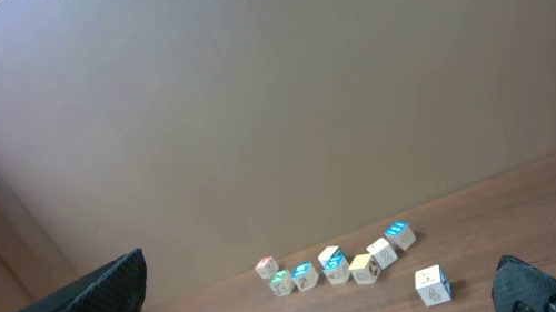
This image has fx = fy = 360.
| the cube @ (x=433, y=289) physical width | 3.7 centimetres |
